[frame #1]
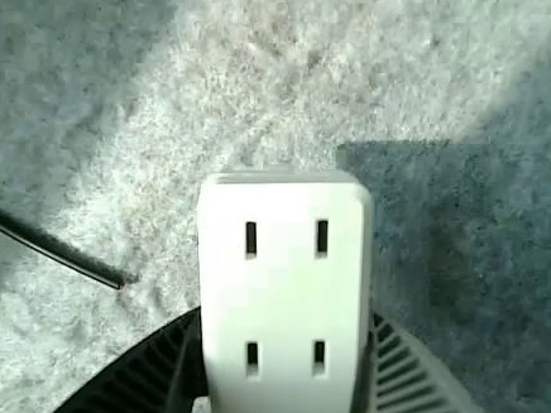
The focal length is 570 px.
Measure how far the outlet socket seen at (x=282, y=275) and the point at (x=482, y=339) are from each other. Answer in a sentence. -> The Euclidean distance from the outlet socket seen at (x=282, y=275) to the point at (x=482, y=339) measures 8.8 centimetres.
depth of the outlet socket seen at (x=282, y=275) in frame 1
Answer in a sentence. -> From where the picture was taken, the outlet socket seen at (x=282, y=275) in frame 1 is about 10.6 centimetres away.
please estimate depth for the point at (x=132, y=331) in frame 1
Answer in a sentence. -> The depth of the point at (x=132, y=331) in frame 1 is 17.2 centimetres.
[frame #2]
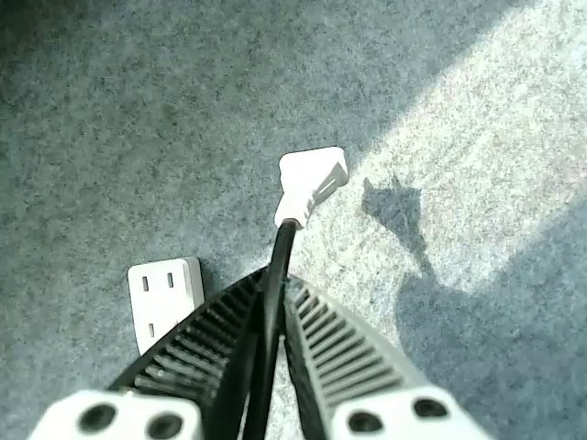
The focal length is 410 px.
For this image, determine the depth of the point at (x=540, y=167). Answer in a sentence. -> From where the picture was taken, the point at (x=540, y=167) is about 20.2 centimetres away.
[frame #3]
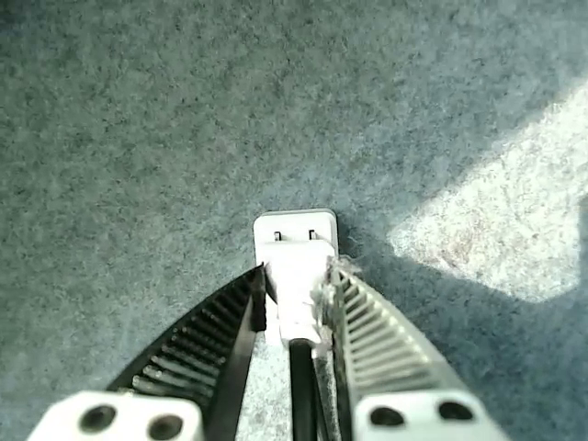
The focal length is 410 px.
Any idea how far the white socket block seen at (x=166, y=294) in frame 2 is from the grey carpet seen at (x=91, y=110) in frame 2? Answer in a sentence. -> The direct distance between the white socket block seen at (x=166, y=294) in frame 2 and the grey carpet seen at (x=91, y=110) in frame 2 works out to 11.1 centimetres.
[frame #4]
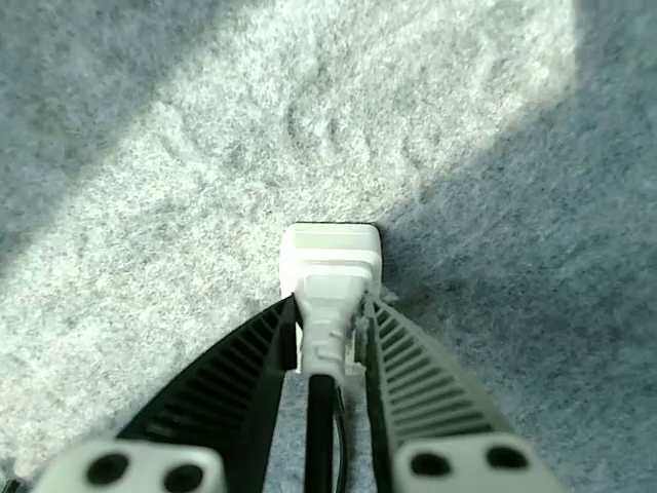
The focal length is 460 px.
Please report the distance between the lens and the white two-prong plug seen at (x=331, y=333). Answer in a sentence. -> The white two-prong plug seen at (x=331, y=333) has a depth from the camera of 11.8 centimetres.
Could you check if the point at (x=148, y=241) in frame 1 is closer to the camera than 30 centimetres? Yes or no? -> Yes.
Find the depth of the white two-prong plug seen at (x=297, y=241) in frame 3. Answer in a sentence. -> The range from the camera to the white two-prong plug seen at (x=297, y=241) in frame 3 is 13.6 centimetres.
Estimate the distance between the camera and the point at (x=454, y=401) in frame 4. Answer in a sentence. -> The picture puts the point at (x=454, y=401) in frame 4 at a depth of 8.4 centimetres.
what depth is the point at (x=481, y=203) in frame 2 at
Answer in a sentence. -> As far as I can tell, the point at (x=481, y=203) in frame 2 is 20.3 centimetres from the camera.
